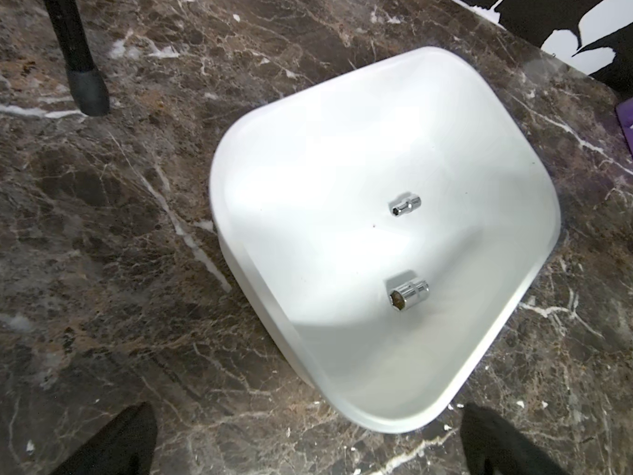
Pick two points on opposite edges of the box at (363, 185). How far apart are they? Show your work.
Real span: about 16.4 cm
Edge pixels: (300, 91), (480, 359)
Apparent span = sqrt((480 - 300)^2 + (359 - 91)^2) = 323 px
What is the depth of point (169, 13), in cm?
23.5
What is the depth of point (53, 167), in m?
0.17
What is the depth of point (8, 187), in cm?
16.4
